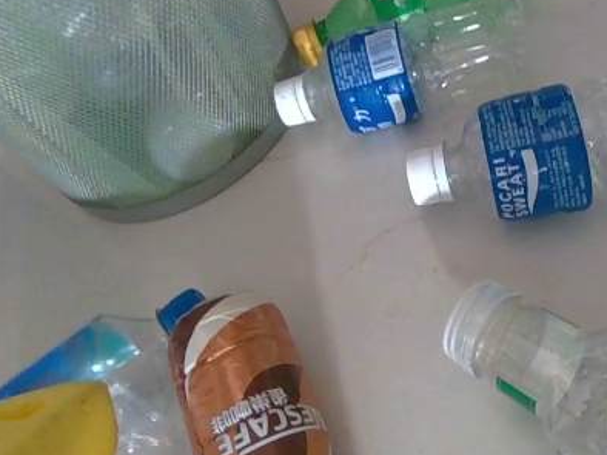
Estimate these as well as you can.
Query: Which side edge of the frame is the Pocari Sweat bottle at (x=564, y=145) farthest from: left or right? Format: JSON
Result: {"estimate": "left"}
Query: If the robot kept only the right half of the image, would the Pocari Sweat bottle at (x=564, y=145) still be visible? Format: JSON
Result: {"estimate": "yes"}
